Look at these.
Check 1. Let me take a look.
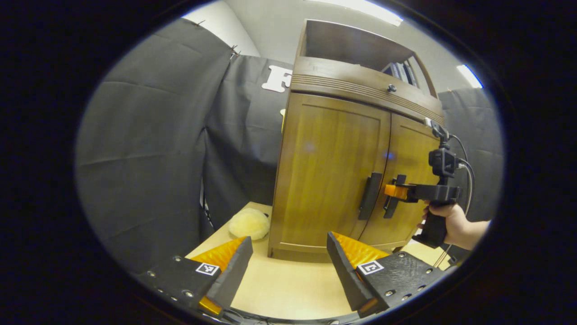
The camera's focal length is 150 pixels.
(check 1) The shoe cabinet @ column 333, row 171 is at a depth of 10.1 inches.
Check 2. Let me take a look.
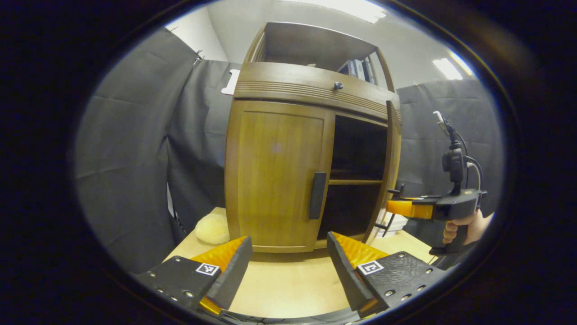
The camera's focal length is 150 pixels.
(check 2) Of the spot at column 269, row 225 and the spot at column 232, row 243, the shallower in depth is the spot at column 232, row 243.
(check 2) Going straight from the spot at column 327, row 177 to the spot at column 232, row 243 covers 7.5 inches.
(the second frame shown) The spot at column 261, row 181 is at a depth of 9.1 inches.
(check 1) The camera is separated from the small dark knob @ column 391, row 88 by 8.3 inches.
